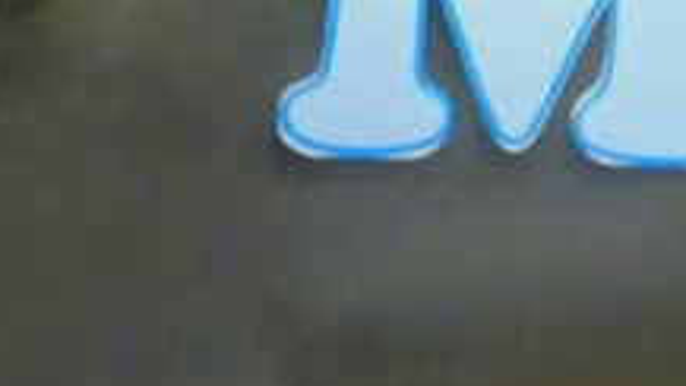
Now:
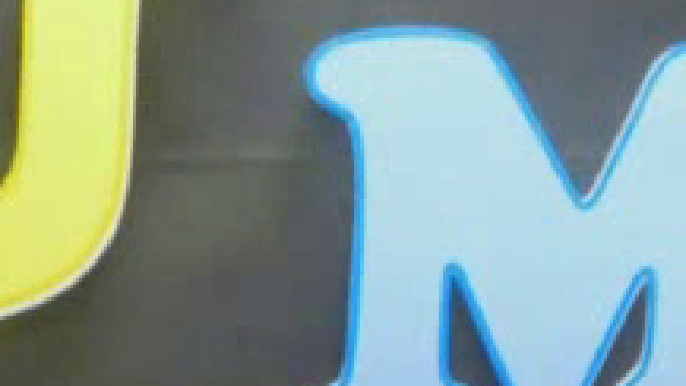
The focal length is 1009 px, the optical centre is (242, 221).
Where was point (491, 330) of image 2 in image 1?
[465, 34]
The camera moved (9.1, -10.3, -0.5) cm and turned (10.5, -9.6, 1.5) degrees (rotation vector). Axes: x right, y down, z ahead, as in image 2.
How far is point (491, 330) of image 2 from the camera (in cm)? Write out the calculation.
In image 1: (465, 34)
Lens distortion: too large to triangulate
Depth: about 64.6 cm
